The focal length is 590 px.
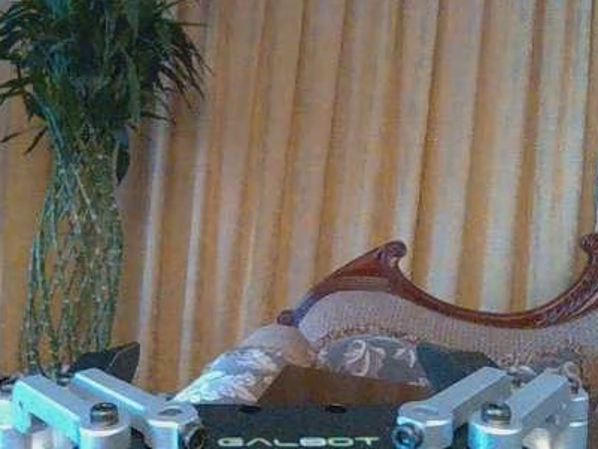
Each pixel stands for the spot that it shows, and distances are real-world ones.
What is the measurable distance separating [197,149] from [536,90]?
4.428 ft

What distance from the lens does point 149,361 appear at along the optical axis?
2.46m

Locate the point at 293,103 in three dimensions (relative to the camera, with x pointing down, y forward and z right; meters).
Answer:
(-0.497, 2.418, -0.027)

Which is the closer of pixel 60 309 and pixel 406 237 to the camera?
pixel 60 309

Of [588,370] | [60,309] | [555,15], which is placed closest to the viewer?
[588,370]

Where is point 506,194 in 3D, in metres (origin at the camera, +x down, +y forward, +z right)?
(-0.114, 2.290, 0.780)

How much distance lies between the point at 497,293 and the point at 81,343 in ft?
5.11

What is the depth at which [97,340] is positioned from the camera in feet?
6.42

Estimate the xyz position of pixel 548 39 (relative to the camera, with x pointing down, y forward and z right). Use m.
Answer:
(-0.690, 2.251, 0.923)

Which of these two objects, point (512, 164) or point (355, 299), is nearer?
point (355, 299)

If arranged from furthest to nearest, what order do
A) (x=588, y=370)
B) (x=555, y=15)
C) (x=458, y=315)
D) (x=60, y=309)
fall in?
(x=555, y=15), (x=60, y=309), (x=458, y=315), (x=588, y=370)

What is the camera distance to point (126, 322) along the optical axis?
8.309 feet

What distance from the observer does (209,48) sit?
2.46 m

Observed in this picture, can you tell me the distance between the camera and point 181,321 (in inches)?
98.77

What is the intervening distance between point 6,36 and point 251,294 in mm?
1352

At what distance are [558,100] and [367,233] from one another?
0.85 metres

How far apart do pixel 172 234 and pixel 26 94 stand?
0.87 m

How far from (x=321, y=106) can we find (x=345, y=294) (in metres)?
0.89

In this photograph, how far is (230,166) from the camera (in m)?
2.48

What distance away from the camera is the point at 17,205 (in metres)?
2.61

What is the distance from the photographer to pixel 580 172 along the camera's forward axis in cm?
222.1

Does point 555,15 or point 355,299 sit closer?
point 355,299

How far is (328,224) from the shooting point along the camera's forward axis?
2418mm
